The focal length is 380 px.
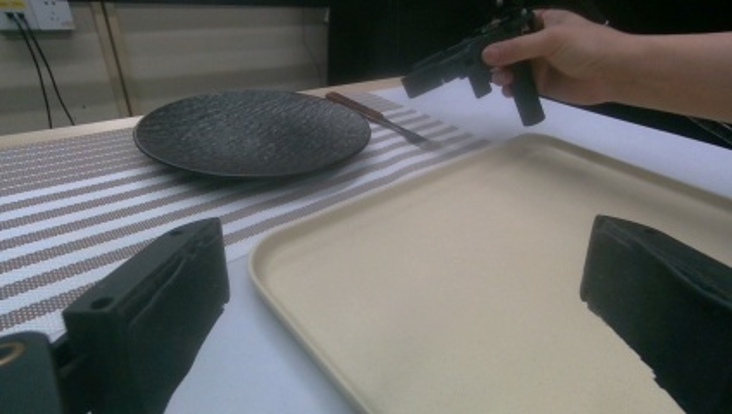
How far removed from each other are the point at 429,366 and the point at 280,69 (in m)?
1.68

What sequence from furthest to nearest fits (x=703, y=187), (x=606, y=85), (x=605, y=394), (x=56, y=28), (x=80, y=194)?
(x=56, y=28), (x=703, y=187), (x=606, y=85), (x=80, y=194), (x=605, y=394)

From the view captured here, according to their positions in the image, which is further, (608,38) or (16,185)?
(608,38)

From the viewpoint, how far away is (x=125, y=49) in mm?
1229

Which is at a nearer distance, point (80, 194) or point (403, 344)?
point (403, 344)

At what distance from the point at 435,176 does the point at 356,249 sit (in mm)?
122

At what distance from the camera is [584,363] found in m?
0.19

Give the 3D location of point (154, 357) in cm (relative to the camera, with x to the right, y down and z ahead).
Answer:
(-3.7, 2.6, 6.5)

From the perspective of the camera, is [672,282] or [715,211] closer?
[672,282]

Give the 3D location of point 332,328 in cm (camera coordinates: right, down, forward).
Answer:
(-1.7, 6.1, 18.9)

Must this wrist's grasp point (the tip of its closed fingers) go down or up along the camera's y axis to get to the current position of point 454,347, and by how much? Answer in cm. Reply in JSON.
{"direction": "down", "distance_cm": 6.3}

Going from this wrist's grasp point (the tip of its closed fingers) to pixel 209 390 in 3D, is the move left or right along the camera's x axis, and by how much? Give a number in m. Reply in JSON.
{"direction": "left", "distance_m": 0.076}

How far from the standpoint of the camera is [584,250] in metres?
0.27

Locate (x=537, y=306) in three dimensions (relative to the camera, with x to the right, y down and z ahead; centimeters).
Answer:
(9.9, 5.7, 21.7)

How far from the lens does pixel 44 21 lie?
105.6cm

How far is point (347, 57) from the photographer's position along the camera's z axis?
1.58 m

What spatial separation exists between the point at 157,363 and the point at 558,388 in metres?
0.17

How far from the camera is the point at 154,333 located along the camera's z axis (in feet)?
0.21

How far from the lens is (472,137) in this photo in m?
0.44

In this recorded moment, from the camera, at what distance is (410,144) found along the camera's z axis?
0.40 meters

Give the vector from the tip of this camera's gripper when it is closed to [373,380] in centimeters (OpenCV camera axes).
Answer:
(-0.6, 7.0, 5.4)

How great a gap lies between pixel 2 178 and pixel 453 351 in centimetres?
33.7

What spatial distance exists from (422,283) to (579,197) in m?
0.20

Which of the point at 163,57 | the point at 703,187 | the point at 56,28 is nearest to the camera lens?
the point at 703,187

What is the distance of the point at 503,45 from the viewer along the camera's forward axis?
0.34 m

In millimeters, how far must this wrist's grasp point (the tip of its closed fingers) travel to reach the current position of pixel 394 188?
187

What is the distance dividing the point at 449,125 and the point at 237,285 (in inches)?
13.44
